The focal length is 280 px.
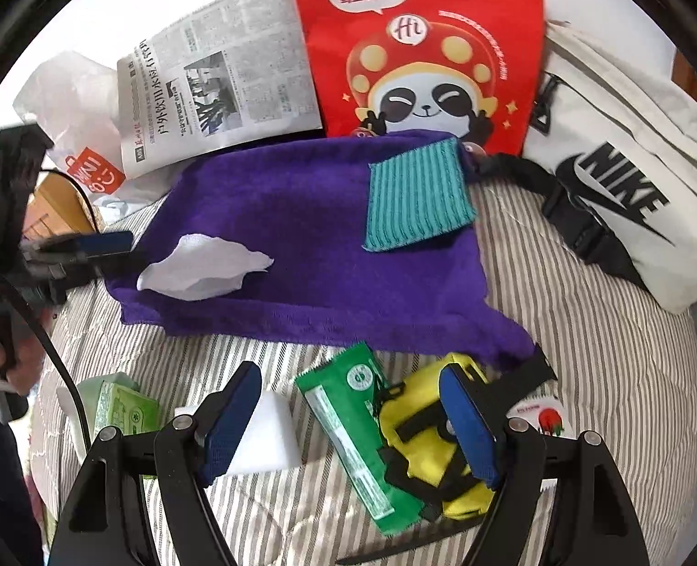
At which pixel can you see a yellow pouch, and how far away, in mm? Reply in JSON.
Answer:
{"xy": [431, 433], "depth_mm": 138}

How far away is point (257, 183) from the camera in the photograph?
1.020 feet

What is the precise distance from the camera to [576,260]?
0.20 meters

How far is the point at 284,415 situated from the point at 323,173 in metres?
0.25

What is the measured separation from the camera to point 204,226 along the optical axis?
0.949 ft

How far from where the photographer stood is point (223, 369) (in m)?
0.20

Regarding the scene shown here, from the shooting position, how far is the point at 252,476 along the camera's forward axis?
0.15 metres

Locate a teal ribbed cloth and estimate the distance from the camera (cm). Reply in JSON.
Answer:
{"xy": [416, 198], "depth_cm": 21.4}

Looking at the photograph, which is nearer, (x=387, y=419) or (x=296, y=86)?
(x=387, y=419)

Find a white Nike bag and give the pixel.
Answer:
(621,172)

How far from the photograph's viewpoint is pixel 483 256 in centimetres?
22.0

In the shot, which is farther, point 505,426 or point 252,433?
point 252,433

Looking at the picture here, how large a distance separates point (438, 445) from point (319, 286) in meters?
0.14

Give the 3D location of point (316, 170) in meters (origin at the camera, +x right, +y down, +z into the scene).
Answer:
(-0.037, -0.128, 0.300)

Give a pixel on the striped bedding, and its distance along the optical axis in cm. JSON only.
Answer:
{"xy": [551, 346], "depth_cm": 16.8}

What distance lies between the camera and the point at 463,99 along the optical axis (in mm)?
220

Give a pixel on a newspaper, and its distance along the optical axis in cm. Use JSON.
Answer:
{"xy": [220, 85], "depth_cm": 24.4}

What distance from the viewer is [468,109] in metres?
0.23

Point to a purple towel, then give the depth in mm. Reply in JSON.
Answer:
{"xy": [326, 254], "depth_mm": 237}

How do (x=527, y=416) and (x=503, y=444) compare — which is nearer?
(x=503, y=444)

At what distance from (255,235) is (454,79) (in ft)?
0.82

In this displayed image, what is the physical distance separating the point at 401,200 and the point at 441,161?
5.3 cm

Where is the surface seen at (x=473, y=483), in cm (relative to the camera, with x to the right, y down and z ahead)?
(6.8, 10.9, 11.5)
